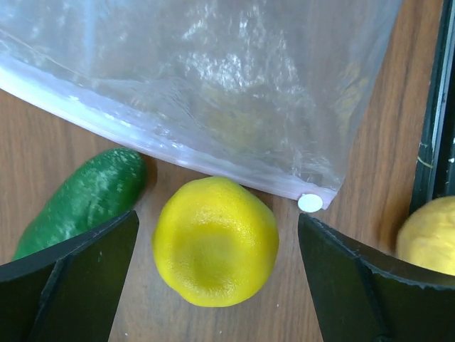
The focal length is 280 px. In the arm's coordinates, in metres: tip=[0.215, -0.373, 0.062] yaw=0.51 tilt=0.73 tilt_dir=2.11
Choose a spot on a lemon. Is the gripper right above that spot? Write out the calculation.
Lemon: pixel (215, 236)
Spot straight below the gripper: (216, 219)
Error right in the picture ≈ 0.000 m
Error up in the picture ≈ -0.006 m
Picture right, in the arm's axes = (cos(yaw), sin(yaw)) = (cos(0.51), sin(0.51)) = (0.873, 0.488)
Picture up, in the arm's axes = (-sin(yaw), cos(yaw)) = (-0.488, 0.873)
Move = error right · picture right + error up · picture up = 0.000 · (0.873, 0.488) + (-0.006) · (-0.488, 0.873) = (0.003, -0.005) m
Goal = tip + move = (0.215, -0.373) + (0.003, -0.005) = (0.218, -0.378) m
Distance to move = √(0.003² + (-0.005)²) = 0.006 m
Lined up (within 0.02 m)? 0.006 < 0.02, so yes
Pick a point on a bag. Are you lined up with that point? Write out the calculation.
Bag: pixel (249, 92)
Spot straight below the gripper: (216, 219)
Error right in the picture ≈ 0.019 m
Error up in the picture ≈ 0.074 m
Picture right, in the arm's axes = (cos(yaw), sin(yaw)) = (cos(0.51), sin(0.51)) = (0.873, 0.488)
Picture up, in the arm's axes = (-sin(yaw), cos(yaw)) = (-0.488, 0.873)
Move = error right · picture right + error up · picture up = 0.019 · (0.873, 0.488) + 0.074 · (-0.488, 0.873) = (-0.020, 0.074) m
Goal = tip + move = (0.215, -0.373) + (-0.020, 0.074) = (0.195, -0.299) m
Distance to move = √((-0.020)² + 0.074²) = 0.077 m
Lined up (within 0.02 m)? 0.077 ≥ 0.02, so no
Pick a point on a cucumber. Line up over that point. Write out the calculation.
Cucumber: pixel (104, 188)
Spot straight below the gripper: (216, 219)
Error right in the picture ≈ -0.066 m
Error up in the picture ≈ 0.014 m
Picture right, in the arm's axes = (cos(yaw), sin(yaw)) = (cos(0.51), sin(0.51)) = (0.873, 0.488)
Picture up, in the arm's axes = (-sin(yaw), cos(yaw)) = (-0.488, 0.873)
Move = error right · picture right + error up · picture up = -0.066 · (0.873, 0.488) + 0.014 · (-0.488, 0.873) = (-0.064, -0.020) m
Goal = tip + move = (0.215, -0.373) + (-0.064, -0.020) = (0.151, -0.393) m
Distance to move = √((-0.064)² + (-0.020)²) = 0.067 m
Lined up already (within 0.02 m)? 0.067 ≥ 0.02, so no
